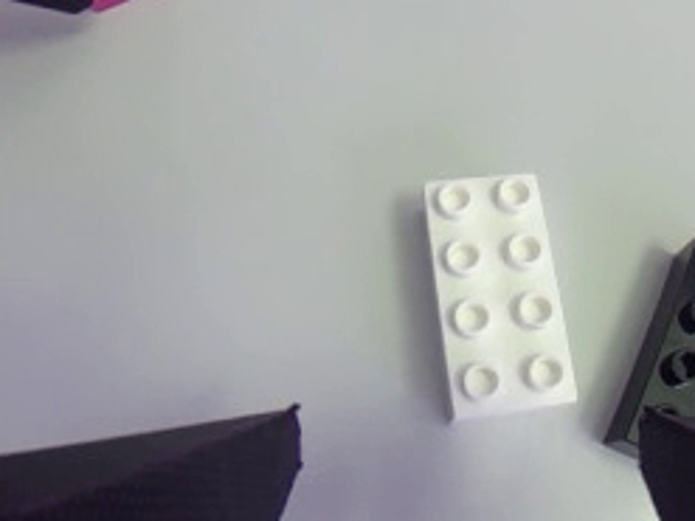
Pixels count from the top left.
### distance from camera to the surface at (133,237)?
Roughly 19.5 cm from the viewpoint.

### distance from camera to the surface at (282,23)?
Roughly 21.7 cm from the viewpoint.

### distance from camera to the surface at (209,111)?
Roughly 20.7 cm from the viewpoint.

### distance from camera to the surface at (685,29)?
Roughly 20.4 cm from the viewpoint.

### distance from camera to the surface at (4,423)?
Roughly 17.9 cm from the viewpoint.

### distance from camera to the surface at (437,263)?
Roughly 16.3 cm from the viewpoint.

